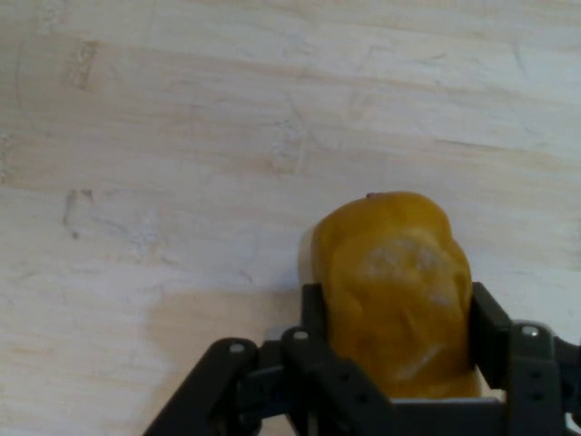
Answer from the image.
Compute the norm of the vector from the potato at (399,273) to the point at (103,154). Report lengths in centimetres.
approximately 14.4 centimetres
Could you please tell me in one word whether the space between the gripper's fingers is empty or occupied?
Occupied
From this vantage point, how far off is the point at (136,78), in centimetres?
approximately 24.5 centimetres
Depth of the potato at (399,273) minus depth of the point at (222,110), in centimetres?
approximately -7.8 centimetres
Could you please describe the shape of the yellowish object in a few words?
Rounded, lumpy and irregular
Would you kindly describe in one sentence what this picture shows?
A lumpy yellow-brown object sits between the black fingers of a gripper, above a pale, scuffed wooden surface.
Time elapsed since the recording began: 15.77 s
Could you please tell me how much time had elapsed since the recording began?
15.77 s
